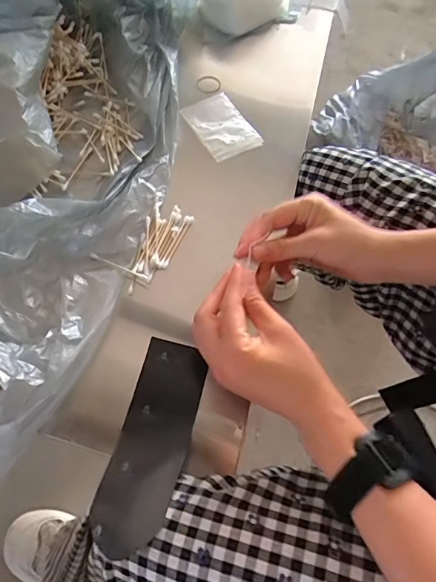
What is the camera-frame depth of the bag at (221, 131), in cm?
56.4
